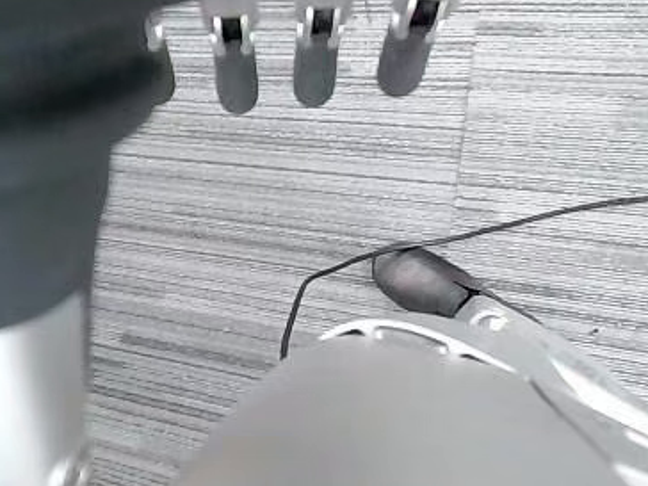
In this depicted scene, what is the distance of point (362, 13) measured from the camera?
62.1cm

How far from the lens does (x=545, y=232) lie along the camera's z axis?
0.577 metres

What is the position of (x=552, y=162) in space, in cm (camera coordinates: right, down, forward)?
(20.8, -7.5, 58.4)

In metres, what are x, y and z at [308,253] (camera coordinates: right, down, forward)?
(-0.017, 0.011, 0.605)

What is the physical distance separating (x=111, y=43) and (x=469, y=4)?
2.011 feet

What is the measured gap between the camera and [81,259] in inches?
2.54

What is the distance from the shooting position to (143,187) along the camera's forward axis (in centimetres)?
63.9

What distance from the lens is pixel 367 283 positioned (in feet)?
1.950

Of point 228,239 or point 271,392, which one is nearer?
point 271,392

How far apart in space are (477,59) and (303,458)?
57.2 cm

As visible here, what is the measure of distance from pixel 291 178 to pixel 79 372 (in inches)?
21.68

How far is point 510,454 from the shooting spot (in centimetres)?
11.1

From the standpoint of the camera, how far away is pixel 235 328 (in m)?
0.607

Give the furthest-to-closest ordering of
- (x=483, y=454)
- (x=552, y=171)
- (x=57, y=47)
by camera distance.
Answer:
1. (x=552, y=171)
2. (x=483, y=454)
3. (x=57, y=47)

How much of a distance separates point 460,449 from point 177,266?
1.811 ft

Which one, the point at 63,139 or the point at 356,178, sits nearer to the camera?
the point at 63,139

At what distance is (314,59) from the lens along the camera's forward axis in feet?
0.594

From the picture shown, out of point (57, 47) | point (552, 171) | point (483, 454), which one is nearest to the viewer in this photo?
point (57, 47)

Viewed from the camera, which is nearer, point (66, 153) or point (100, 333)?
point (66, 153)

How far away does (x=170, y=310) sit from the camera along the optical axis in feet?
2.031

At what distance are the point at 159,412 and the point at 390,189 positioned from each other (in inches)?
13.83

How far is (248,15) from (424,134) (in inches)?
18.28

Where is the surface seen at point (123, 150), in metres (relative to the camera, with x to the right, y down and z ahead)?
(-0.240, -0.113, 0.647)
